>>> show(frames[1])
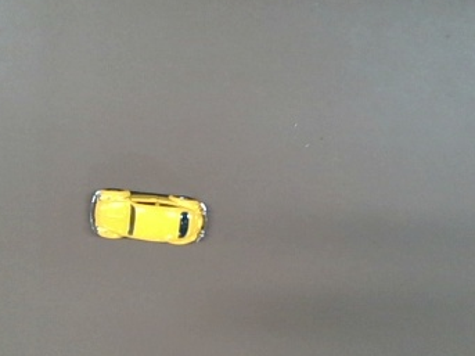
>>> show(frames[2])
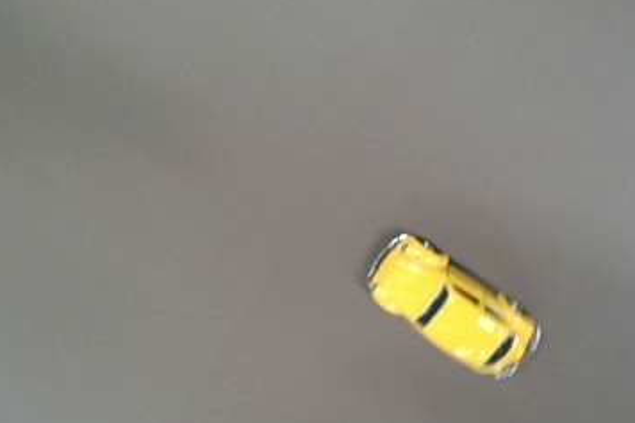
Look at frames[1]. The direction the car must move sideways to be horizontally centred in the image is right.
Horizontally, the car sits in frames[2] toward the right.
